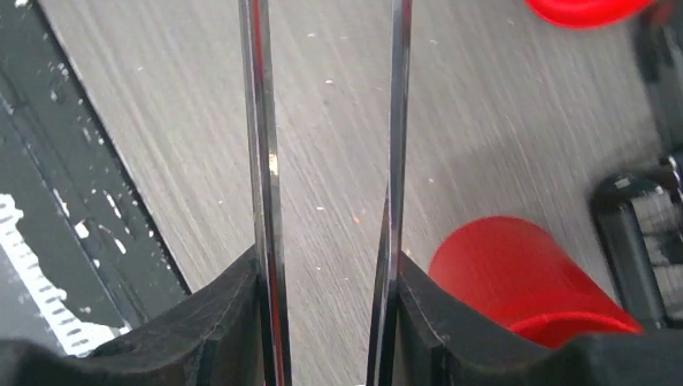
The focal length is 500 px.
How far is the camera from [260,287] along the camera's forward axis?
0.115 meters

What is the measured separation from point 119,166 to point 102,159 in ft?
0.045

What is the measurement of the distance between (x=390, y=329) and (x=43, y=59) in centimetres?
37.3

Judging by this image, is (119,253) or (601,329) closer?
(601,329)

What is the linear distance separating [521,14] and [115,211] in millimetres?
338

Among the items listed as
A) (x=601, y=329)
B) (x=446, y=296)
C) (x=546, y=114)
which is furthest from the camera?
(x=546, y=114)

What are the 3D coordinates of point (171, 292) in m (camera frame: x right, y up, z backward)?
(-0.141, -0.083, -0.410)

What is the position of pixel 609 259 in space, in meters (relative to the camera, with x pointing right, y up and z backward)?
(0.196, -0.049, -0.363)

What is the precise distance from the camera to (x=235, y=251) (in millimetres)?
398

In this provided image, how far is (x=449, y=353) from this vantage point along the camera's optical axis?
0.226ft

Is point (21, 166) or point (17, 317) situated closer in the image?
point (21, 166)

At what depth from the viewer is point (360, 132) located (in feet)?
1.205

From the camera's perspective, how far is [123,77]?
1.215 ft

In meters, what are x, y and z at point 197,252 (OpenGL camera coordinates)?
(-0.117, -0.048, -0.400)

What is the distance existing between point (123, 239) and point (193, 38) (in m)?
0.171

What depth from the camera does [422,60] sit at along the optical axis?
351 mm

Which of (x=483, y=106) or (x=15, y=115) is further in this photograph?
(x=15, y=115)

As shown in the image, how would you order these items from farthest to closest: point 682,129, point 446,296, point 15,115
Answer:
point 15,115 → point 682,129 → point 446,296

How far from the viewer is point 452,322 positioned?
8.8 cm

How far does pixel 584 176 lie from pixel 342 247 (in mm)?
187

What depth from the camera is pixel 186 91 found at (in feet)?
1.211

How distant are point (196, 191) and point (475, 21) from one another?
0.241 meters

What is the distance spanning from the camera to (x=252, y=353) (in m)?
0.103
